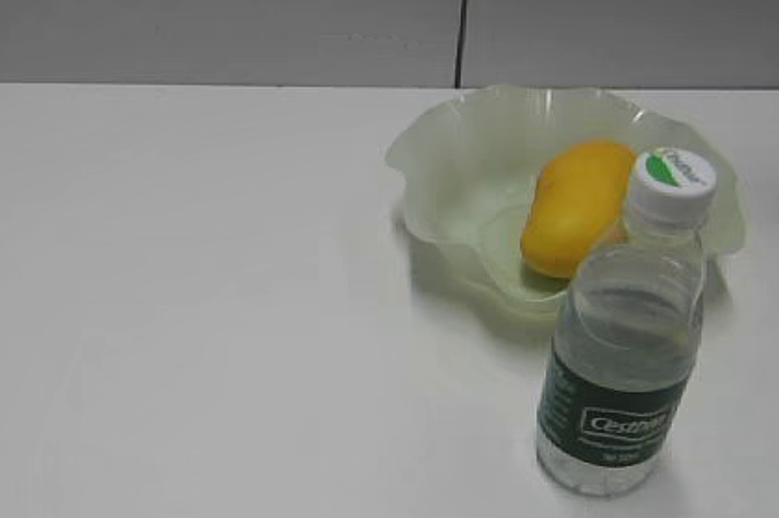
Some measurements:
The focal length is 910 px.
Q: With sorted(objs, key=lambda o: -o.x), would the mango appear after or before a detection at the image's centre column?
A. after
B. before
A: B.
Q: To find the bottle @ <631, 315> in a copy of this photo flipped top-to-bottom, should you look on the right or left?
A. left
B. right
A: B.
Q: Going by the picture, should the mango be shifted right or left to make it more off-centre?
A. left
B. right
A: B.
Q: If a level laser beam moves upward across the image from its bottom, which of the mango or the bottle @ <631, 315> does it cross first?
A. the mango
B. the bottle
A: B.
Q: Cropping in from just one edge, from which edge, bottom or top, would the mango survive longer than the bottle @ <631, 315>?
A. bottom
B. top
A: A.
